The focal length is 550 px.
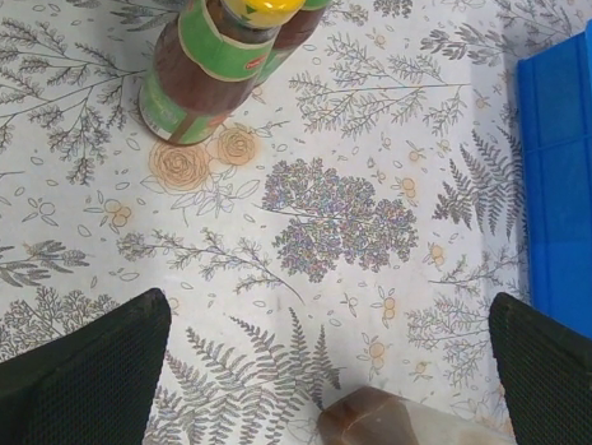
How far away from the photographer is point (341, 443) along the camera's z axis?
14.11 inches

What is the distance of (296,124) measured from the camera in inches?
15.88

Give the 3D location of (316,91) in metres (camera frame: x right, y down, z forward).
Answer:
(0.016, -0.098, 0.412)

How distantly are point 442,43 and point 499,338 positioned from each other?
14.87 inches

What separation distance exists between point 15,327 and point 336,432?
0.21 metres

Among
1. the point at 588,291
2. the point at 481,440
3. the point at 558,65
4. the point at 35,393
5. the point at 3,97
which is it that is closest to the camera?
the point at 35,393

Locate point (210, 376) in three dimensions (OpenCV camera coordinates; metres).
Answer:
(-0.055, 0.102, 0.365)

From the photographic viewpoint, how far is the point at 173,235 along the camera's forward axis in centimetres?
36.5

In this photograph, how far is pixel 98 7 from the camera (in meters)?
0.36

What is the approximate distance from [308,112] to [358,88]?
0.159ft

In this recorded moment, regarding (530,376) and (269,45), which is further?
(269,45)

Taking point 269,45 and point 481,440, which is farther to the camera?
point 481,440

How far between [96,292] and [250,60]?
185 mm

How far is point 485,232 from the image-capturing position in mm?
459

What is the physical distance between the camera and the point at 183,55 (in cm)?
24.9

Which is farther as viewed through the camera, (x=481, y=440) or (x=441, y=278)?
(x=441, y=278)

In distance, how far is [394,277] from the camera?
422 millimetres

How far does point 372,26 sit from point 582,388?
0.39 meters

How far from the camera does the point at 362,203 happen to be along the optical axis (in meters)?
0.42

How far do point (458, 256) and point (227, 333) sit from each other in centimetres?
20.2

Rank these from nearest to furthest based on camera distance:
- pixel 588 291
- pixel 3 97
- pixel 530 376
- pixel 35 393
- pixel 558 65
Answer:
1. pixel 35 393
2. pixel 530 376
3. pixel 3 97
4. pixel 588 291
5. pixel 558 65

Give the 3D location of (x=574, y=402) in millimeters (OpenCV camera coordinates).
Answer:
(50, 32, 94)

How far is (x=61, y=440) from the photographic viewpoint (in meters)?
0.09
